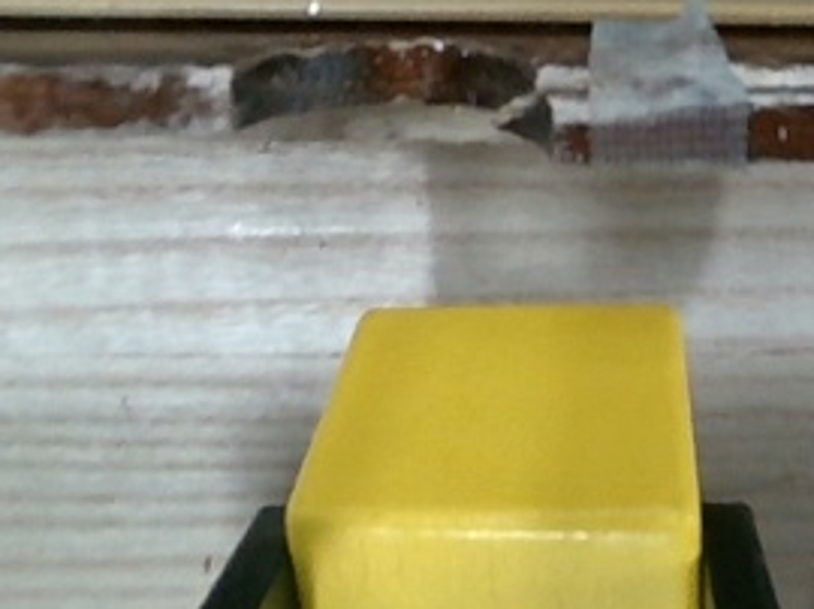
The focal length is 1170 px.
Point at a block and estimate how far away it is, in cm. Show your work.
Position in the image: (498, 553)
Opposite edges: (296, 584), (700, 540)
Apparent size = √((700 - 296)² + (584 - 540)²) = 406 px
Actual size ≈ 4.8 cm
Distance from the camera = focal length × actual size / apparent size = 1170 × 4.8 / 406 = 13.8 cm
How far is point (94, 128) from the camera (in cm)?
14.1
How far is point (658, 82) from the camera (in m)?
0.149
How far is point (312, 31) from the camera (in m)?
0.163
